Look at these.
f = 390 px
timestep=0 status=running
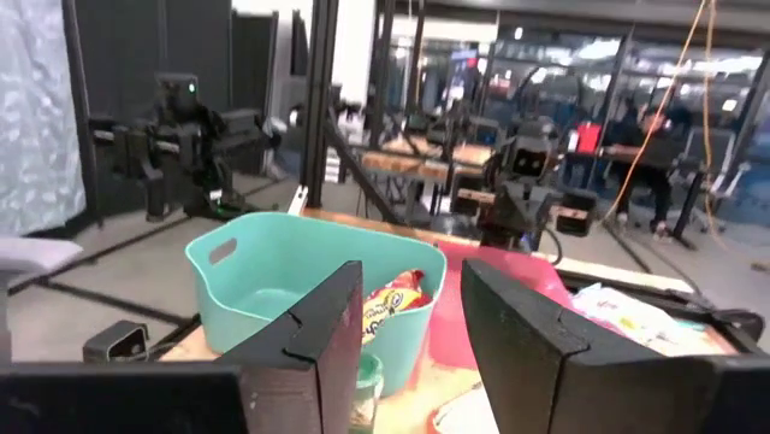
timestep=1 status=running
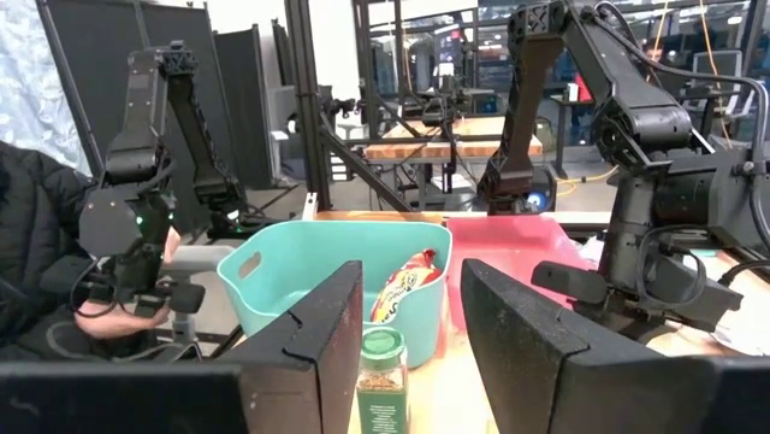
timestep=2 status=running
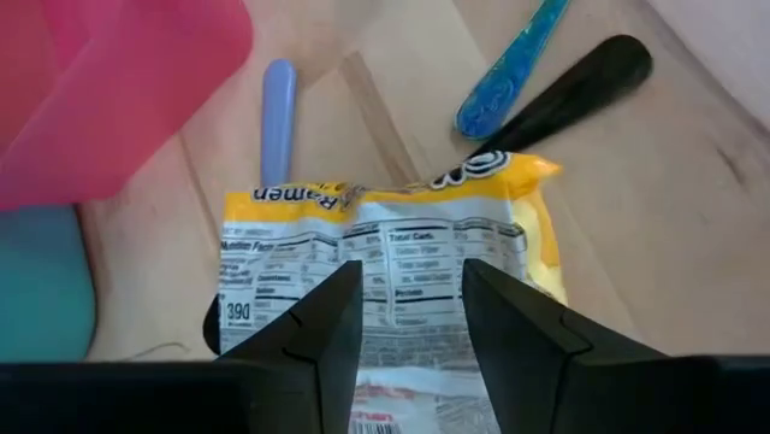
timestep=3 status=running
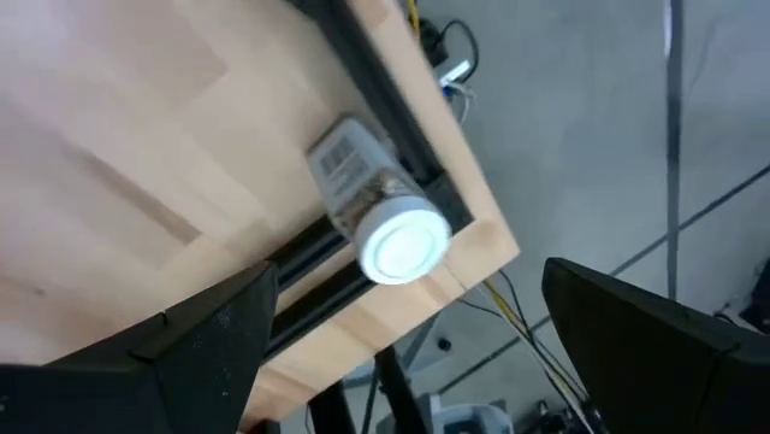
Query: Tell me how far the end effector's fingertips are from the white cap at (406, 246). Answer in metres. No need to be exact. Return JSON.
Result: {"estimate_m": 0.08}
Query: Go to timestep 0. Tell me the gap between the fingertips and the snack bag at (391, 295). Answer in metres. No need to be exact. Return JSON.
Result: {"estimate_m": 0.34}
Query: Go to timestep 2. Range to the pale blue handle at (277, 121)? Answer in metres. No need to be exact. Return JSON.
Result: {"estimate_m": 0.20}
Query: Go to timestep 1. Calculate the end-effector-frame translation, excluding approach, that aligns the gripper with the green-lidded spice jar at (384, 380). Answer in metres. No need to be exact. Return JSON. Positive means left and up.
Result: {"left_m": 0.01, "up_m": -0.19}
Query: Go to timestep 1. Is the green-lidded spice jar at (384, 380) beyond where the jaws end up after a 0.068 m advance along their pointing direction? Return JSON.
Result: {"estimate": true}
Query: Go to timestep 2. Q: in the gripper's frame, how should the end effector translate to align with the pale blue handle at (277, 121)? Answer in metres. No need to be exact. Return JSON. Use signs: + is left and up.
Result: {"left_m": 0.06, "up_m": 0.03}
